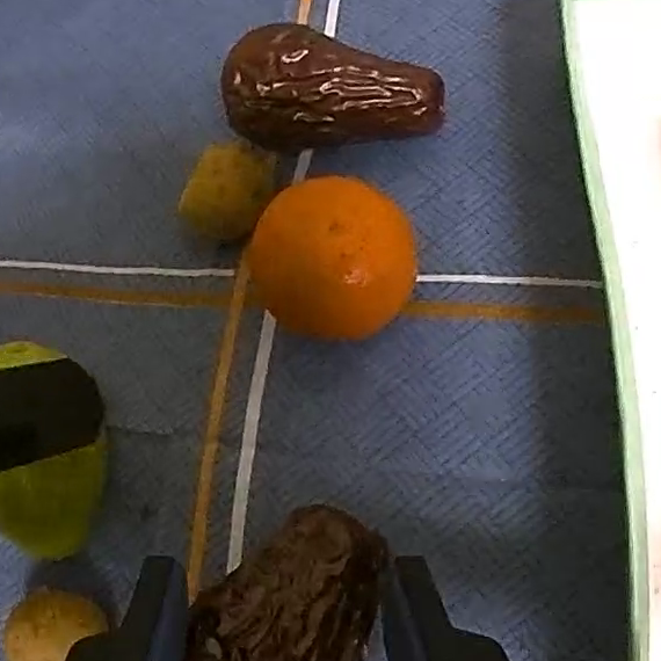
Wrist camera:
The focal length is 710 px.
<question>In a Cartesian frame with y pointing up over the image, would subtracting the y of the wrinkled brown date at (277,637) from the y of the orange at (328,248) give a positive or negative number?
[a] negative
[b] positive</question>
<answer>b</answer>
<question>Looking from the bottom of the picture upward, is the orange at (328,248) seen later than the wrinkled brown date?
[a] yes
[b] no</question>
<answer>a</answer>
